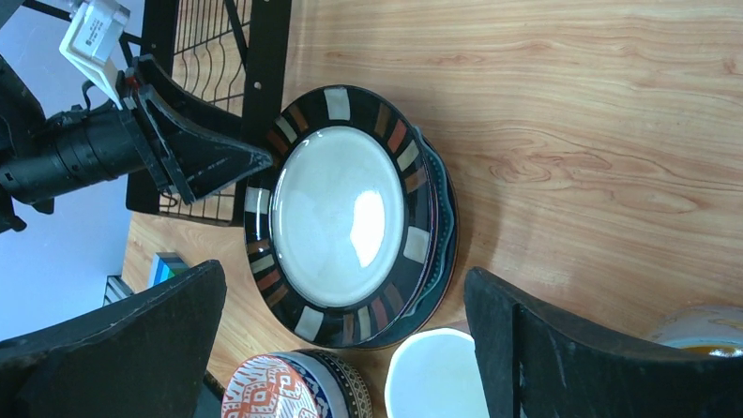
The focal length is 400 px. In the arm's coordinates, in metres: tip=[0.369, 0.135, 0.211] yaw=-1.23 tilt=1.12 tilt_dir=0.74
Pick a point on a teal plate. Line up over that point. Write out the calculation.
Teal plate: pixel (444, 226)
Going straight down, the gripper lands at: (517, 267)
Offset right in the image ≈ -0.036 m
Offset up in the image ≈ 0.030 m
Image right, in the arm's axes = (cos(yaw), sin(yaw)) = (cos(-1.23), sin(-1.23)) = (0.334, -0.942)
Image up, in the arm's axes = (-sin(yaw), cos(yaw)) = (0.942, 0.334)
Move = offset right * image right + offset up * image up = -0.036 * (0.334, -0.942) + 0.030 * (0.942, 0.334) = (0.016, 0.044) m
Target = tip + move = (0.369, 0.135) + (0.016, 0.044) = (0.385, 0.179) m
Length of the move = sqrt(0.016^2 + 0.044^2) = 0.047 m
Lined up to begin with (within 0.02 m)? 0.047 >= 0.02, so no
